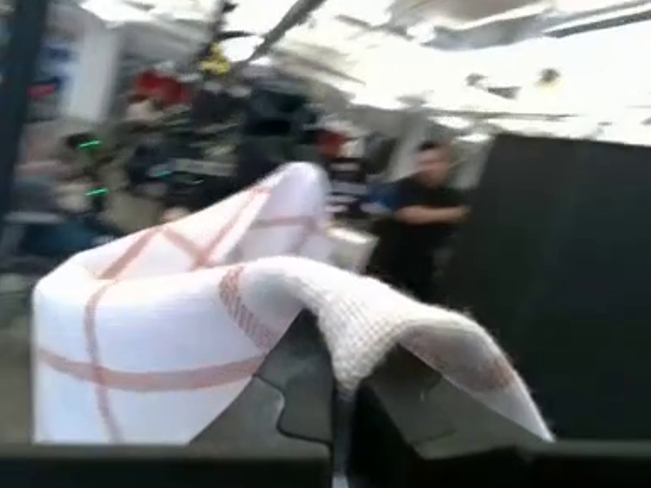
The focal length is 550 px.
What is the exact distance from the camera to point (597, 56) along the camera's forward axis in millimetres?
4059

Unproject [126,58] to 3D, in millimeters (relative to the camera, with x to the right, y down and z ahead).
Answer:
(-1446, -1347, 3866)

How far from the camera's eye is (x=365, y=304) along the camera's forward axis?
0.089 m

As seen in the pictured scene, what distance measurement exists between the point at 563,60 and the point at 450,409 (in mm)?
4620

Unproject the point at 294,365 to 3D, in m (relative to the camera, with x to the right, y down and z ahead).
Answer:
(-0.005, 0.017, 0.078)

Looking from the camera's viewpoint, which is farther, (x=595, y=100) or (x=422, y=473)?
(x=595, y=100)

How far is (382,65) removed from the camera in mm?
4362

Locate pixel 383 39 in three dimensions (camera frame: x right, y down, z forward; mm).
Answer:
(443, -1583, 4333)

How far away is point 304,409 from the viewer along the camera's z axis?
66 mm

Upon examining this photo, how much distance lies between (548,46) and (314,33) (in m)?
1.723

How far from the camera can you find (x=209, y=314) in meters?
0.118

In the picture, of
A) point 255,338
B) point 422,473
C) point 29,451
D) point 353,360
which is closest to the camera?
point 29,451

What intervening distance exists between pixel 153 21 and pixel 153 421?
4256mm

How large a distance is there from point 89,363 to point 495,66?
4.576 meters

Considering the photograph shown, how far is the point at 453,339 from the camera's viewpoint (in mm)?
88

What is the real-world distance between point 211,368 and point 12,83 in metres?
0.485

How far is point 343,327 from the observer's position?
0.283 feet

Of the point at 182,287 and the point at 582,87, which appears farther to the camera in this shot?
the point at 582,87

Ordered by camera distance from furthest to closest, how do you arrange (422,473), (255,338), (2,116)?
(2,116), (255,338), (422,473)

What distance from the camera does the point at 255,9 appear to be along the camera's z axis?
4025 mm

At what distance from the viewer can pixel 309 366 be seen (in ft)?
0.255

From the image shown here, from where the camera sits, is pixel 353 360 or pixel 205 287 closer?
pixel 353 360

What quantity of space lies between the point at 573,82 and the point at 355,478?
459.4 cm
